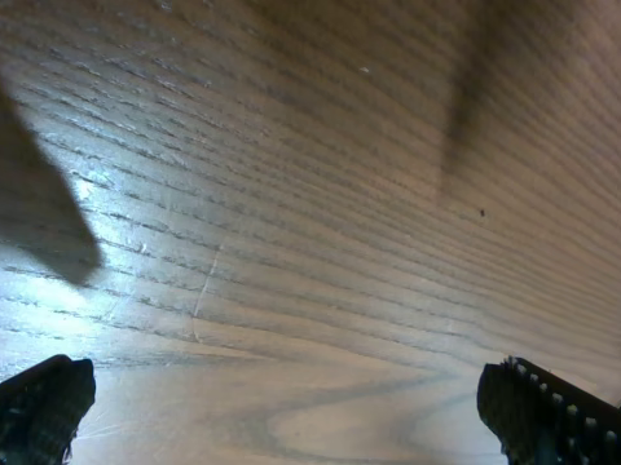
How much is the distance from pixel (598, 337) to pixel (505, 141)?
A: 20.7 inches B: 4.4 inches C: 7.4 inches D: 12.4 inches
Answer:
C: 7.4 inches
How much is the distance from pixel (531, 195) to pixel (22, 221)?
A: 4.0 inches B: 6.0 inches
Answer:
B: 6.0 inches
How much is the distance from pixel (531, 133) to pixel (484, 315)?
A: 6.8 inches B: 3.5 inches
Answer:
B: 3.5 inches
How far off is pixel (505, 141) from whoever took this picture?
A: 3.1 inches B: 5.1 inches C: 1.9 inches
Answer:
B: 5.1 inches
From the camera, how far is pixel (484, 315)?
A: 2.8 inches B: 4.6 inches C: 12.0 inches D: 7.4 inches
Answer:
D: 7.4 inches
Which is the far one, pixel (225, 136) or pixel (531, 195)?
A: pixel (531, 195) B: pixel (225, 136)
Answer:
A: pixel (531, 195)
